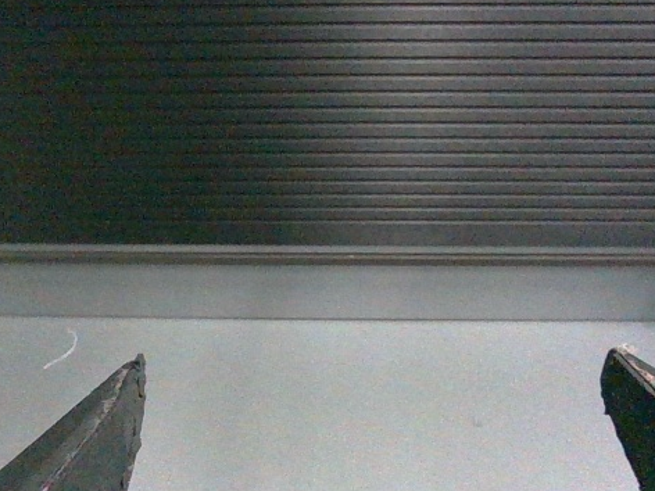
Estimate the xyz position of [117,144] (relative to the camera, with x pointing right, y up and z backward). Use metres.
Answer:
(-0.306, 0.147, -0.807)

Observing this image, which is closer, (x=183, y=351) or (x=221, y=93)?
(x=221, y=93)

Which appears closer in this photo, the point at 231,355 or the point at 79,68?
the point at 79,68

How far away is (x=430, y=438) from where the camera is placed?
79.5cm

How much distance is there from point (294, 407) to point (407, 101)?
47.7cm

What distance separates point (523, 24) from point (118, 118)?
56.2 centimetres

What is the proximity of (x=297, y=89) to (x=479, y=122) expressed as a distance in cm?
25.7

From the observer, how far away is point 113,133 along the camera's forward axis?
2.619 feet

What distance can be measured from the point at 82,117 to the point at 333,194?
1.240 feet

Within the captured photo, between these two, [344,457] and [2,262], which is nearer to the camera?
[344,457]

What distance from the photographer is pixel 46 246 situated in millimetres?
905

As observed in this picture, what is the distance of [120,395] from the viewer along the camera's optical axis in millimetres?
88

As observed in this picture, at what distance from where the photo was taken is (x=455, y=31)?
0.72 meters

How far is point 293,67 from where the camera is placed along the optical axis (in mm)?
749

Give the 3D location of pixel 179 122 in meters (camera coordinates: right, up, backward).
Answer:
(-0.209, 0.175, -0.788)

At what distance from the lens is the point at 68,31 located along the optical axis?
728 mm

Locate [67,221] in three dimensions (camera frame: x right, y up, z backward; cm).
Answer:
(-41.1, 3.8, -87.2)

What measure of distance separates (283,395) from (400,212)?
1.101 ft

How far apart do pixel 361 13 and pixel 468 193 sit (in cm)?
30.1

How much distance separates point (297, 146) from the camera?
804mm

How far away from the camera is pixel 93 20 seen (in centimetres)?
72.0
